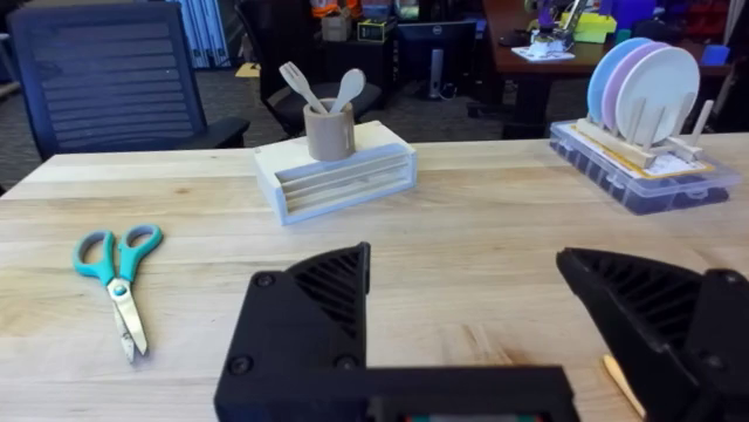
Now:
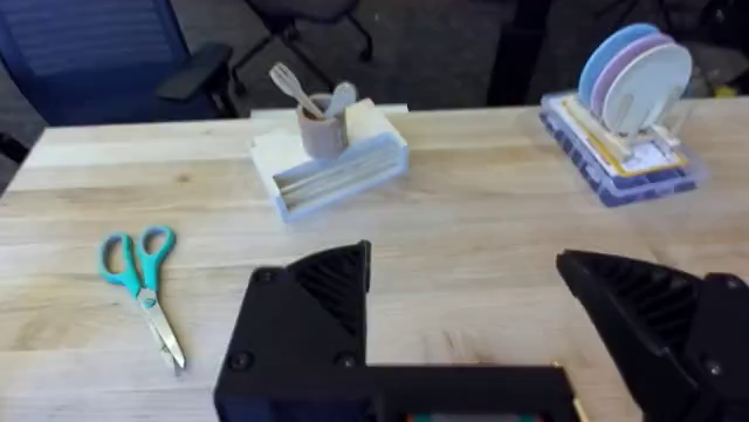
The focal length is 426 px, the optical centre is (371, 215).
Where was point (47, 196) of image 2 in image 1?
[38, 203]
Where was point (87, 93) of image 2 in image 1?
hidden
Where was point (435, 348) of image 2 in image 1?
[455, 342]
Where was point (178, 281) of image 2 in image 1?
[158, 275]
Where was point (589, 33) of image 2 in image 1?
hidden
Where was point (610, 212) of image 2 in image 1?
[641, 219]
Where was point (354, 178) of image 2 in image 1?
[360, 190]
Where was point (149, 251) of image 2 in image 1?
[131, 245]
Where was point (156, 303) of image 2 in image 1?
[127, 292]
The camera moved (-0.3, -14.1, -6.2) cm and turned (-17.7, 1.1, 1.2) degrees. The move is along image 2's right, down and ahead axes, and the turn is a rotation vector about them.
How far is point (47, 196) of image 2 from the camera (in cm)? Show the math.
Match in image 1: (38, 203)
Lens distortion: small
Corrected for the turn = (38, 203) rotated by (17.7, -1.1, -1.2) degrees = (3, 72)
Parallax in y = 72 - 196 = -124 px
Pixels from centre = 72 - 215 = -143 px
Depth = (focal length · move down - pixels from centre · move ahead) / parallax = (426 · (-14.1) - (-143) · (-6.2)) / (-124) = (-6006.6 - 886.6) / (-124) = -6893.2 / (-124) = 55.6 cm
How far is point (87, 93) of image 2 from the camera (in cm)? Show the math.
Match in image 1: hidden, so can't triangulate
Depth by eye ≈ 116.4 cm
